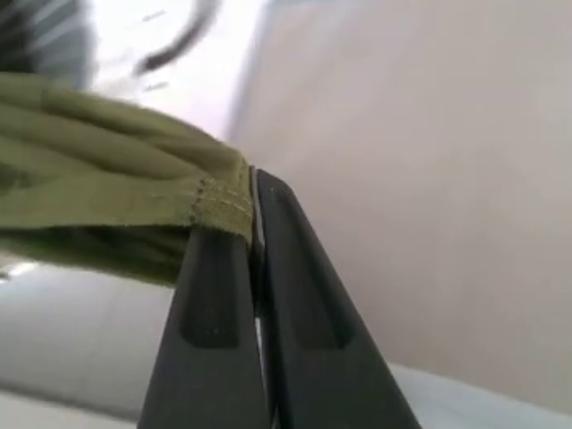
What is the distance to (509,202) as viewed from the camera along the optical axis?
91.2cm

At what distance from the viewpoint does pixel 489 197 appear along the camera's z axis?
927mm

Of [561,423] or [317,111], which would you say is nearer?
[561,423]

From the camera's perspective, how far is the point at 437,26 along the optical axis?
3.541 feet

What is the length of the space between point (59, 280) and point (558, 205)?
2.762 feet

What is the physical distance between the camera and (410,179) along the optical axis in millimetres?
991

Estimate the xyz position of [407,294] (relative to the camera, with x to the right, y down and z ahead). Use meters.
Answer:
(0.196, 0.133, 0.924)

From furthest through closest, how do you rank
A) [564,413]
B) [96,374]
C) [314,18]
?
[314,18], [96,374], [564,413]

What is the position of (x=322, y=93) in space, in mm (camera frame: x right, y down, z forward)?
(73, -258, 1142)

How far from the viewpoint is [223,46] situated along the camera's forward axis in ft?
4.113

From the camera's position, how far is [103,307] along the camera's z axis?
0.996 meters

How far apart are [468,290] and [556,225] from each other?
16.1 centimetres

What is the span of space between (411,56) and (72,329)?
0.843 meters

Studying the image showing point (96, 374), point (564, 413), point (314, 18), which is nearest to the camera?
point (564, 413)

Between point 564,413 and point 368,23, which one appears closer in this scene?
point 564,413

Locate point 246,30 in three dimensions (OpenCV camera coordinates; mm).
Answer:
(-103, -466, 1320)

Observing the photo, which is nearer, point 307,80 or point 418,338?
point 418,338

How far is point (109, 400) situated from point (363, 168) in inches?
26.38

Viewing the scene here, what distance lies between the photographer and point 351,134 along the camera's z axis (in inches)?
42.30

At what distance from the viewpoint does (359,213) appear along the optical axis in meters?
1.007

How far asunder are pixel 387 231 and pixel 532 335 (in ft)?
0.882

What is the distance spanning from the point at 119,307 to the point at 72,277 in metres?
0.126

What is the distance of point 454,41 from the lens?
3.452 ft
